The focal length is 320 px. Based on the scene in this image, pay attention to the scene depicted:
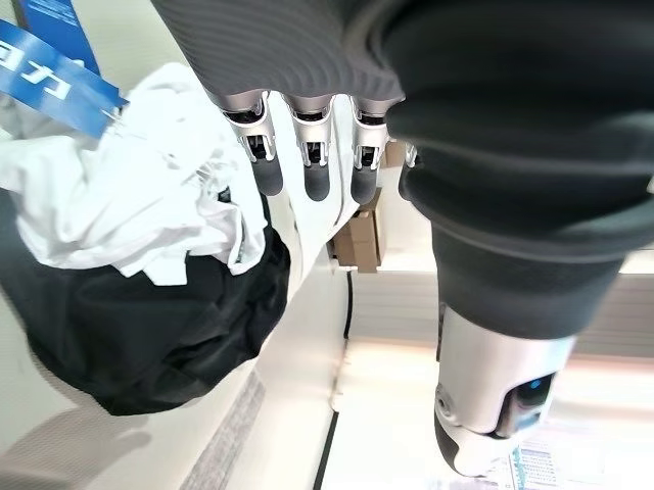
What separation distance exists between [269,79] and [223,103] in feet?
0.084

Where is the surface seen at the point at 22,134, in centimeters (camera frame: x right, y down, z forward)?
(-21.3, -8.7, 21.7)

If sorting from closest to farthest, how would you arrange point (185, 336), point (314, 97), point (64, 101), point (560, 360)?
point (560, 360) < point (314, 97) < point (64, 101) < point (185, 336)

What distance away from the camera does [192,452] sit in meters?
0.416

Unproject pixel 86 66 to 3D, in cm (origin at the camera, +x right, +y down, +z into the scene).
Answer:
(-19.4, -15.3, 24.9)

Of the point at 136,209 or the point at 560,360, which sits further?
the point at 136,209

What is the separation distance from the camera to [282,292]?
0.457 metres

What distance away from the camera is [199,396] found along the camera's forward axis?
37.5 centimetres

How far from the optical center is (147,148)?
0.845 feet

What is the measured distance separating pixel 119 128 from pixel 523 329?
0.301m

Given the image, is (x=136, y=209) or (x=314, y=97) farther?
(x=136, y=209)

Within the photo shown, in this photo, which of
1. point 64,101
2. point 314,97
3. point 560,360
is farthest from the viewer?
point 64,101

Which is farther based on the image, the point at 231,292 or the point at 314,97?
the point at 231,292

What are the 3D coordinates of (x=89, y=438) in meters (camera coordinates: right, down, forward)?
(-0.221, 0.159, 0.288)

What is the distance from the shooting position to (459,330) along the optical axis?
0.221 ft

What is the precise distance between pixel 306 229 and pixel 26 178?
0.488m

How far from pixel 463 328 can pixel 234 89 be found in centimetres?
8.4

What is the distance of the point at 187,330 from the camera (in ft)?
1.022

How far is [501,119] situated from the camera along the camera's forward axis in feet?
0.140

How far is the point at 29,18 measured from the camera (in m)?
0.218

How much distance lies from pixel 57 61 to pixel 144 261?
0.152m

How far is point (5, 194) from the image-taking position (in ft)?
0.701

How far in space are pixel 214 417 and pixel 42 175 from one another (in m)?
0.357
